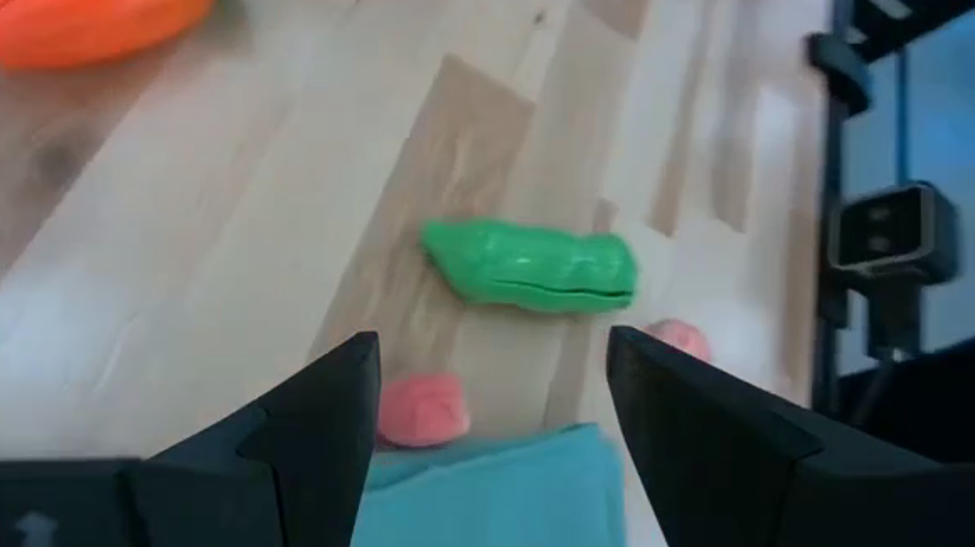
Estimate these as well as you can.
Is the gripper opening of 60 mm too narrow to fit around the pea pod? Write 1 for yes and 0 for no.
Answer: 0
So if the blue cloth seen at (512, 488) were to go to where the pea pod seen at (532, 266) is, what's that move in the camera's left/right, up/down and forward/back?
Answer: 9 mm right / 72 mm up / 18 mm forward
